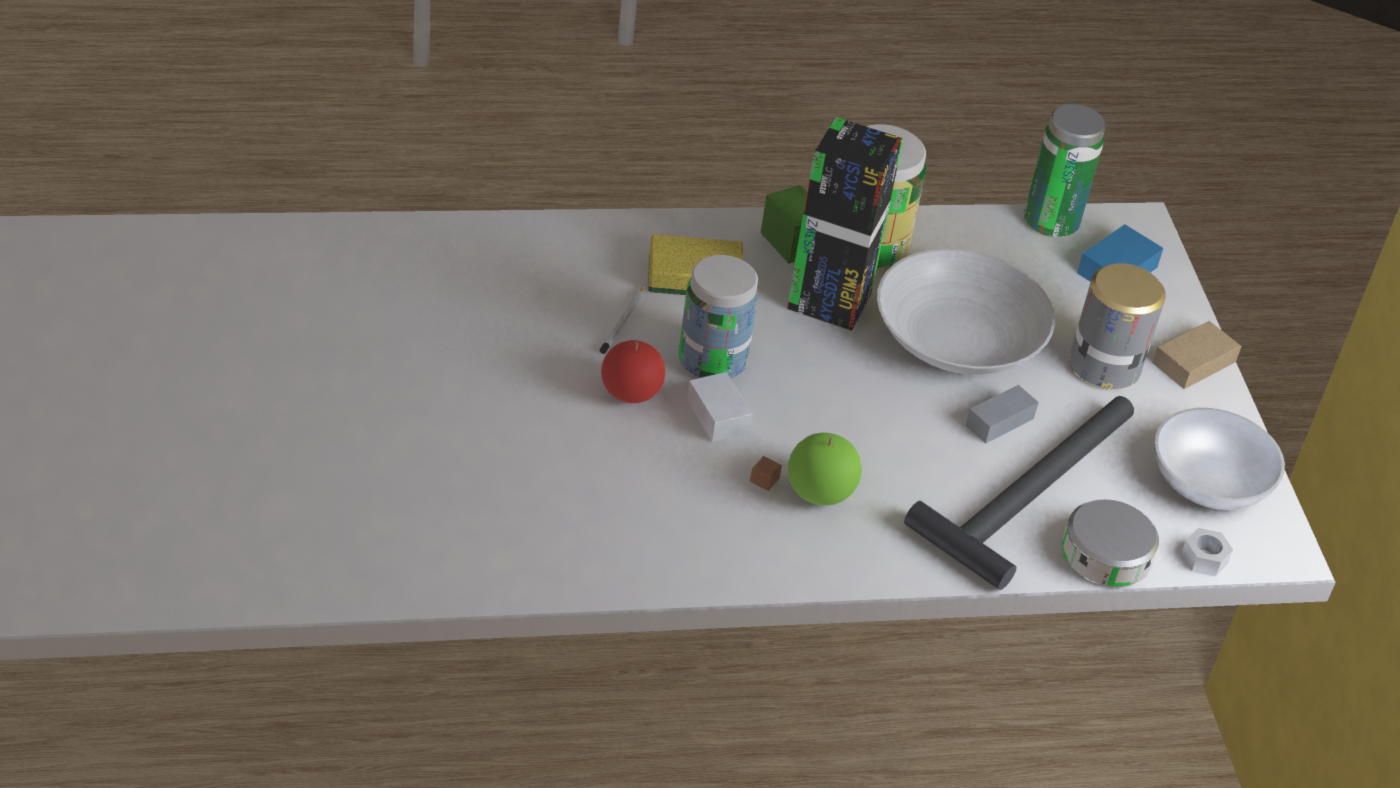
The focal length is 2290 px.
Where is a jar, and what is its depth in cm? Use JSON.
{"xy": [718, 316], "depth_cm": 217.4}
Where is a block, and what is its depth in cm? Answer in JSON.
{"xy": [1001, 413], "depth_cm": 221.4}
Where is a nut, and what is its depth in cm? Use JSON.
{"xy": [1208, 544], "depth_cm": 213.6}
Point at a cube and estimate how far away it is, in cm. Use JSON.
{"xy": [765, 473], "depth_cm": 212.6}
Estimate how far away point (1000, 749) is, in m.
3.079
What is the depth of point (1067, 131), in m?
2.364
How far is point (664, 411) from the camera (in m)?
2.201
